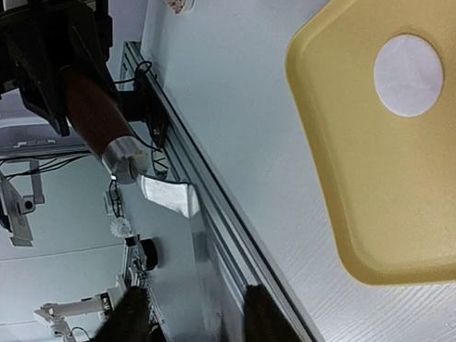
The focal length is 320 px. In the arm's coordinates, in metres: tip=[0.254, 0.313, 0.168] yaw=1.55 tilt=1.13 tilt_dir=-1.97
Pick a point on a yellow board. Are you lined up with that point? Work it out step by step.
Yellow board: pixel (412, 184)
Spot straight below the gripper: (431, 198)
Offset right in the image: about -0.016 m
Offset up in the image: about 0.007 m
Image right, in the arm's axes = (cos(yaw), sin(yaw)) = (cos(1.55), sin(1.55)) = (0.021, 1.000)
Image up, in the arm's axes = (-sin(yaw), cos(yaw)) = (-1.000, 0.021)
Move = offset right * image right + offset up * image up = -0.016 * (0.021, 1.000) + 0.007 * (-1.000, 0.021) = (-0.007, -0.016) m
New position = tip + move = (0.254, 0.313) + (-0.007, -0.016) = (0.247, 0.297) m
Length of the move = sqrt((-0.007)^2 + (-0.016)^2) = 0.017 m
Lined up (within 0.02 m)? 0.017 < 0.02, so yes
